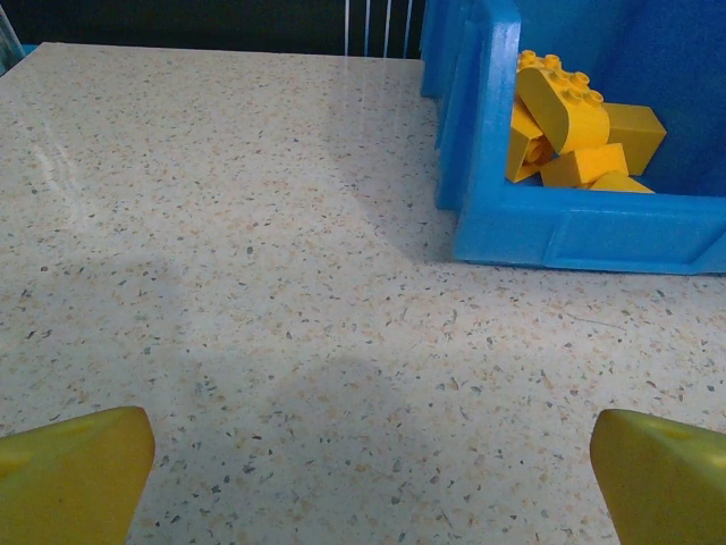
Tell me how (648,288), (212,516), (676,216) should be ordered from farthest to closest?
(648,288)
(676,216)
(212,516)

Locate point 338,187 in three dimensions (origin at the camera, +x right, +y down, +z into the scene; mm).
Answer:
(-15, -50, 266)

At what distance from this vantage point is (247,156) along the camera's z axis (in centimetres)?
28.4

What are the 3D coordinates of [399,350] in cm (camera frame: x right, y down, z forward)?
(1.6, 3.4, 19.4)

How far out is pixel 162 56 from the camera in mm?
377

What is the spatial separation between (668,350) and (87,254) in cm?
28.4

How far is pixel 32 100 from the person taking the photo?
0.319 meters

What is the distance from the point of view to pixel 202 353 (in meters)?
0.187

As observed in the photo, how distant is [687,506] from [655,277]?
19.6 centimetres

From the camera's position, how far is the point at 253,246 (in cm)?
23.0

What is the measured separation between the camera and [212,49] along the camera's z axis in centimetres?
41.5

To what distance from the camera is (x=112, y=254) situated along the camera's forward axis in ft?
0.729

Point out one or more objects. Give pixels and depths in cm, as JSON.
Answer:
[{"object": "bare speckled table", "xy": [228, 284], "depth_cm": 21.3}]

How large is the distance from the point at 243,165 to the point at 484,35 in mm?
164

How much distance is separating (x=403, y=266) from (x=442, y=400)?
74 mm

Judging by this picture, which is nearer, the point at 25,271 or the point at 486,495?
the point at 486,495

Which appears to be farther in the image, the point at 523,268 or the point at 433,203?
the point at 433,203

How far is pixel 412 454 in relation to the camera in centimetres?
16.4
